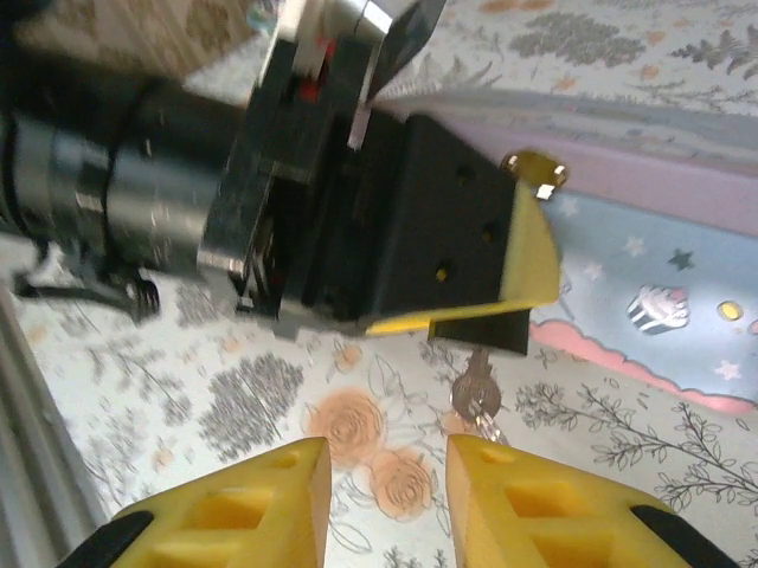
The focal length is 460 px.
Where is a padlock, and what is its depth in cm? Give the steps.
Position in the image: (533, 172)
Endpoints: (517, 152), (557, 188)
Size in pixels = √((557 - 517)² + (188 - 152)²) = 54 px
True size ≈ 1.8 cm
Distance from the camera = focal length × true size / size in pixels = 460 × 1.8 / 54 = 15.3 cm
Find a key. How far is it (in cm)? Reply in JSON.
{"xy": [477, 397], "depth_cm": 22.7}
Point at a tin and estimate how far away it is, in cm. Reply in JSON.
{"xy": [663, 272], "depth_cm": 14.0}
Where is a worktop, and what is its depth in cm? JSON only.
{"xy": [272, 391], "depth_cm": 25.8}
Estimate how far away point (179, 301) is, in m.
0.322
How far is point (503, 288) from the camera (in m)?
0.121
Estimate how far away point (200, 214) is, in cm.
11.4
